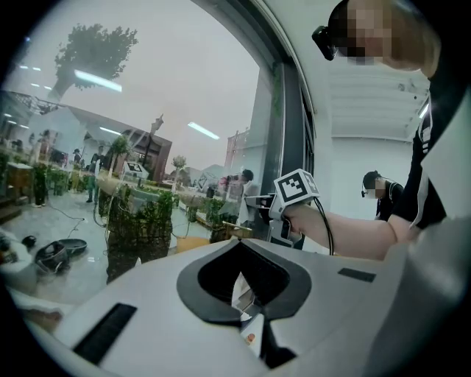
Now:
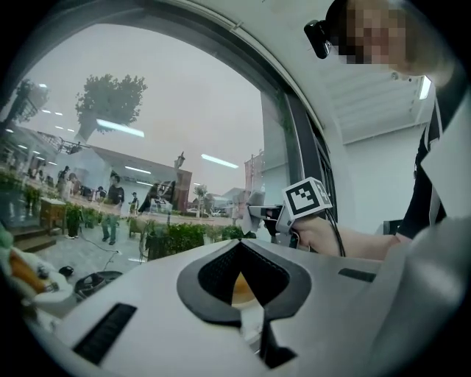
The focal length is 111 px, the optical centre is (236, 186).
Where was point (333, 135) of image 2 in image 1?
[323, 123]
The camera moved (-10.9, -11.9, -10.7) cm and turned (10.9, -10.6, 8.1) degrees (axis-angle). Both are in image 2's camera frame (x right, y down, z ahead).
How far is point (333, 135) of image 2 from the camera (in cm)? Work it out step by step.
In image 1: (323, 123)
Lens distortion: too large to triangulate
Depth ≈ 126.4 cm
